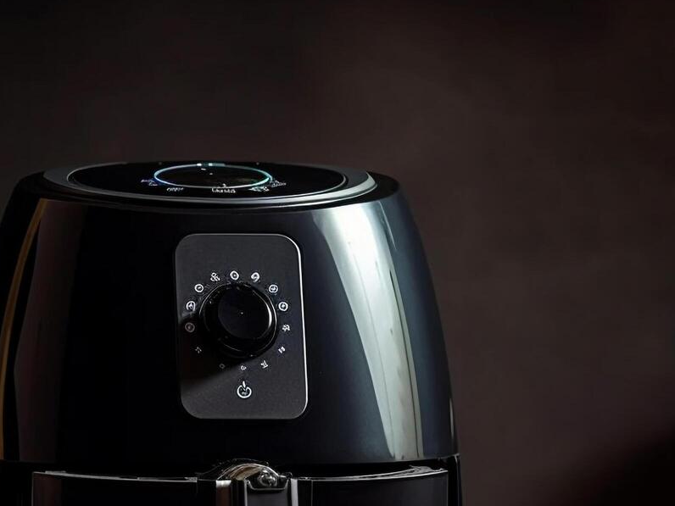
Could you estimate how far the black air fryer is from the camera?
a. 0.6 m
b. 1.3 m
Answer: b
Determine whether the air fryer lid located at (214,180) is located at a distance greater than 0.7 m from the camera.
a. No
b. Yes
Answer: b
how about pixel (633,330), is it farther than 4 m from the camera
a. Yes
b. No
Answer: b
Estimate the depth separation of pixel (9,44) relative to pixel (75,475).
a. 0.7 m
b. 0.2 m
c. 0.5 m
d. 0.3 m
Answer: c
Please report the distance between the lens and pixel (618,255).
a. 1.9 m
b. 3.5 m
Answer: a
